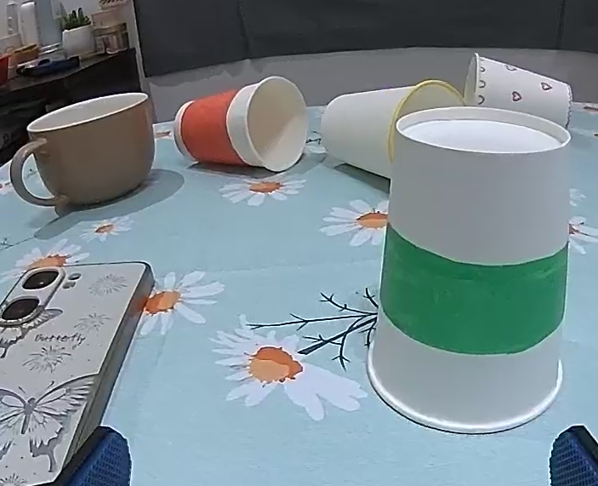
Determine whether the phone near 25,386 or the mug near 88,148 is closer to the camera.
The phone.
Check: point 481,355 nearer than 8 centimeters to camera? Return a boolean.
False
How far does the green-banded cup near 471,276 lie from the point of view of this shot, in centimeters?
14.1 centimeters.
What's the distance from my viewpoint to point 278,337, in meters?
0.217 meters.
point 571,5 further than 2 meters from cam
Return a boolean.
False
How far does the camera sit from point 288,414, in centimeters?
17.6 centimeters.
